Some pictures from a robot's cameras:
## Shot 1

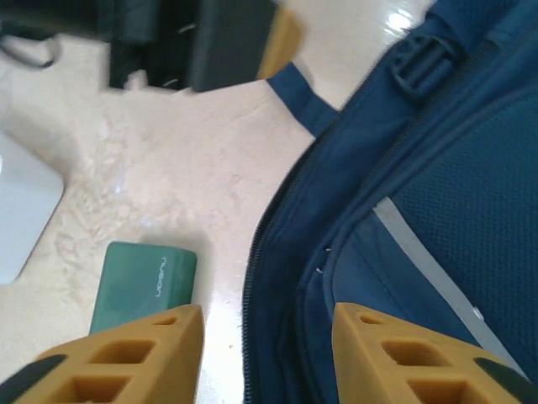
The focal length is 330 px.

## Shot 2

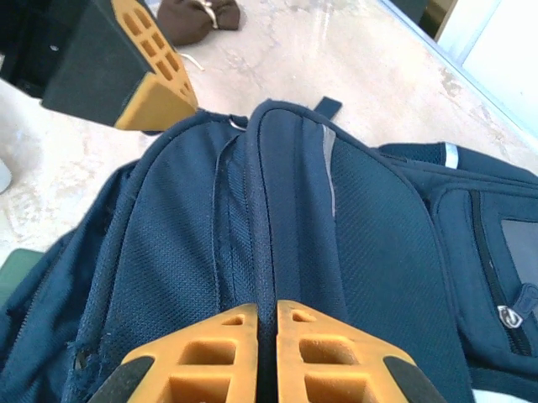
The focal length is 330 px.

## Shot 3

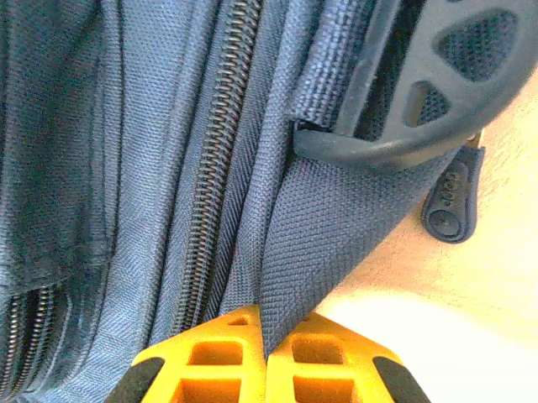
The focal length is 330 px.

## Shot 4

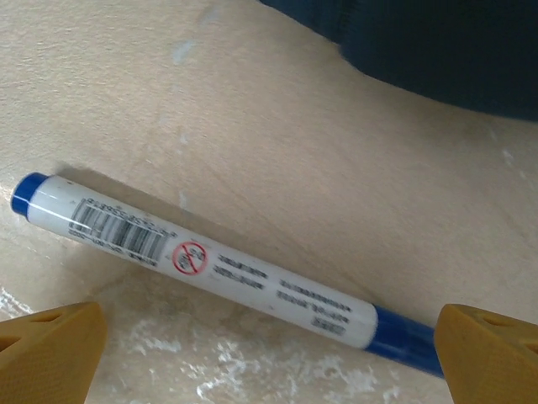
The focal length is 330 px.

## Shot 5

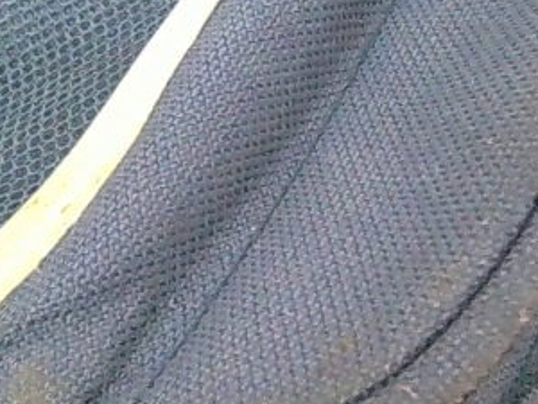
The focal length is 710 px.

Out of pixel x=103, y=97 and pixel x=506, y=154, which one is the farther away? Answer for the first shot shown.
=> Pixel x=103, y=97
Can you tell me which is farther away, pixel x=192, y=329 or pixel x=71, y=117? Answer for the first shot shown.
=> Pixel x=71, y=117
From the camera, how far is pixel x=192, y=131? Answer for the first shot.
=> Roughly 283 millimetres
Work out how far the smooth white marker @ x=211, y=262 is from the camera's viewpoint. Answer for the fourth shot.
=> Roughly 88 millimetres
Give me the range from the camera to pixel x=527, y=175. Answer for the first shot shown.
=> Roughly 131 millimetres
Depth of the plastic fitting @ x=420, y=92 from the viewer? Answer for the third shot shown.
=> Roughly 59 millimetres
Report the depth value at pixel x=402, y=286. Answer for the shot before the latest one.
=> Roughly 106 millimetres
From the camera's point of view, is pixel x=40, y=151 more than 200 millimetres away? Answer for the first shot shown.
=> Yes
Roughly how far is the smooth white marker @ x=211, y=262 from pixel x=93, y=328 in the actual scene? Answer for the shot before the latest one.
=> Roughly 38 millimetres
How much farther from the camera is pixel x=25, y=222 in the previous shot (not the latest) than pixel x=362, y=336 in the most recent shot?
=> 30 millimetres
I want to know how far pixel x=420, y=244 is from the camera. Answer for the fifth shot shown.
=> Roughly 68 millimetres
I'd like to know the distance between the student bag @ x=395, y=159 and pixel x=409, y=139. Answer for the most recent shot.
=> Roughly 3 millimetres
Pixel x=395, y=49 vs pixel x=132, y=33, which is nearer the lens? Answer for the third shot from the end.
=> Pixel x=395, y=49
